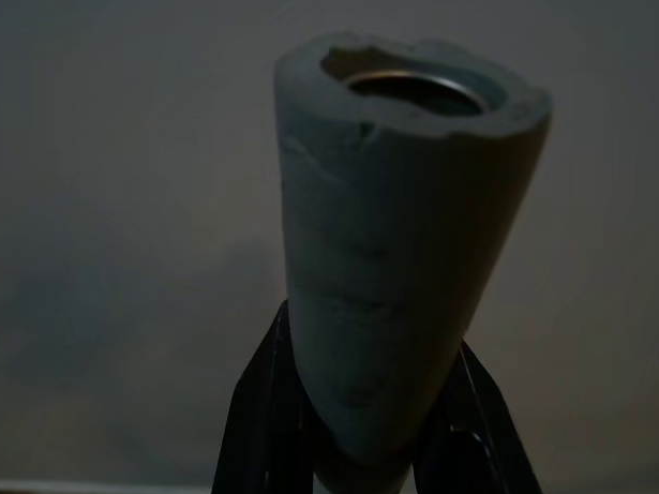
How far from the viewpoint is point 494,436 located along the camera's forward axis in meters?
0.06

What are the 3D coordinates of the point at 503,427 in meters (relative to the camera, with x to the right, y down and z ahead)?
(0.026, 0.027, 0.066)

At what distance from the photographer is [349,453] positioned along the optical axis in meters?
0.07

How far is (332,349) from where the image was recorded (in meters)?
0.06

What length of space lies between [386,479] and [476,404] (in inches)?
0.93

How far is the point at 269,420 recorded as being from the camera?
0.06 meters

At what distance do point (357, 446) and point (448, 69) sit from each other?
2.40 inches

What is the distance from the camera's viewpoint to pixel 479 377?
0.236ft

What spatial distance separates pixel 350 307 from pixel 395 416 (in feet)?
0.07

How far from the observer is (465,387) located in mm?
69

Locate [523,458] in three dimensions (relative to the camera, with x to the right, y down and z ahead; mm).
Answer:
(29, 31, 64)

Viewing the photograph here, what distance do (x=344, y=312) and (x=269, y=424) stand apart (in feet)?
0.07

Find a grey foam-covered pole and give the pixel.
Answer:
(399, 243)

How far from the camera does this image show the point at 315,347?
0.201 ft

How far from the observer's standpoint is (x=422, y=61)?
0.07 meters
